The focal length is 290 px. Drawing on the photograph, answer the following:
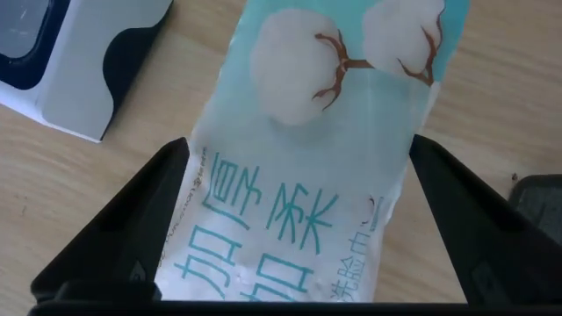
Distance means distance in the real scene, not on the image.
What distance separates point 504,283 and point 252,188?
86mm

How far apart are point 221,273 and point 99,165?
123 millimetres

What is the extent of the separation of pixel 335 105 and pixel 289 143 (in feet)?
0.084

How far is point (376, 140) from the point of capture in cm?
12.2

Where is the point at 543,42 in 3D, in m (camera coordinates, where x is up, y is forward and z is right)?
(0.078, 0.194, 0.178)

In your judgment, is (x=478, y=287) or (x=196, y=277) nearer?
(x=478, y=287)

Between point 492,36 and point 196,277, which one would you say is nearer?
point 196,277

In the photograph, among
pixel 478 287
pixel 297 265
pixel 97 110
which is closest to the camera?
pixel 478 287

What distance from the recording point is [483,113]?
18.9 cm

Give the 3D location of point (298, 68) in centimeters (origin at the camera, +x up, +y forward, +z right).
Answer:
(3.9, 12.5, 0.7)

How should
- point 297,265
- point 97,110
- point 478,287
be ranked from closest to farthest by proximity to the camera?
point 478,287
point 297,265
point 97,110

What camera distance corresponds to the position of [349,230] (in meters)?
0.119

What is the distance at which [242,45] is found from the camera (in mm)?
129

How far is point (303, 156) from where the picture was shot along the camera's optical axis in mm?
121

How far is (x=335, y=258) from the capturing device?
0.388 ft

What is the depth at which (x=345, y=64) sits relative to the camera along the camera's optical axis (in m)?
0.124

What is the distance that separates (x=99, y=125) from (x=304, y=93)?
5.27 inches

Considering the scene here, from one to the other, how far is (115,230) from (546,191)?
0.669ft

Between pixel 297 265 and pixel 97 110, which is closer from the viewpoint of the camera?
pixel 297 265

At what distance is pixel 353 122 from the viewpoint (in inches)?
4.80

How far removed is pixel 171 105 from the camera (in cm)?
19.1

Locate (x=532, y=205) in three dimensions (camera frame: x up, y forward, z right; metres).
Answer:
(-0.027, 0.158, 0.140)
